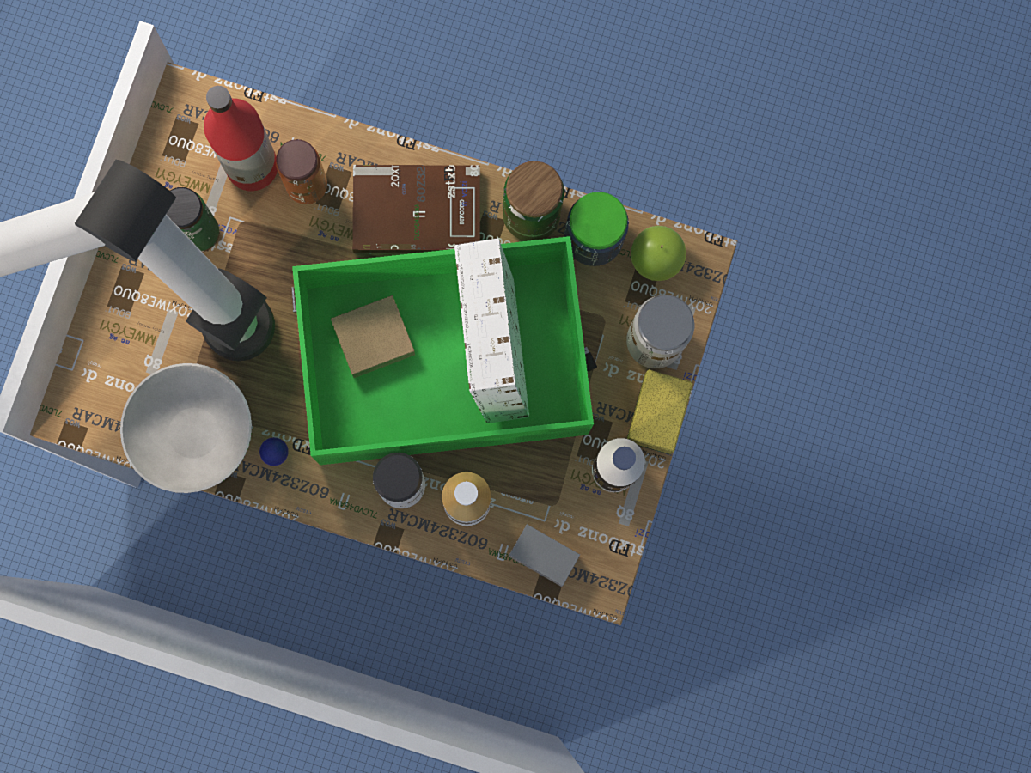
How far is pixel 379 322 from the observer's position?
2.245 metres

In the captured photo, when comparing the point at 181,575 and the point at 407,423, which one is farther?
the point at 181,575

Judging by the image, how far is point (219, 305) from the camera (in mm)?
2050

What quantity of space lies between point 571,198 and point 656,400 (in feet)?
1.064

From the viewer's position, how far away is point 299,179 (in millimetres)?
2185

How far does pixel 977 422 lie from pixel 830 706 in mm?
604

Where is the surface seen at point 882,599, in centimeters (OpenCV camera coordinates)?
(68.2, 39.7, 297.0)

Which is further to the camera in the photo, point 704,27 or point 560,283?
point 704,27

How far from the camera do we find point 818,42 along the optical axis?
313.2 cm

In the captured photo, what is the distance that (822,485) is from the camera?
300.0 centimetres

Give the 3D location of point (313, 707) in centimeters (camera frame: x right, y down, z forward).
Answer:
(-24.2, 38.4, 191.5)

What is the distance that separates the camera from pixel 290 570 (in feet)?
9.694

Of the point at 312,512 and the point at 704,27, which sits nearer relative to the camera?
the point at 312,512

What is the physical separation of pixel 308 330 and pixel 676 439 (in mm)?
536

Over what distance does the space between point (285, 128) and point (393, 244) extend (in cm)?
24.0

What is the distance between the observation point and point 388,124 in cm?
308.8

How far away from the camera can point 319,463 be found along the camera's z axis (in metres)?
2.225
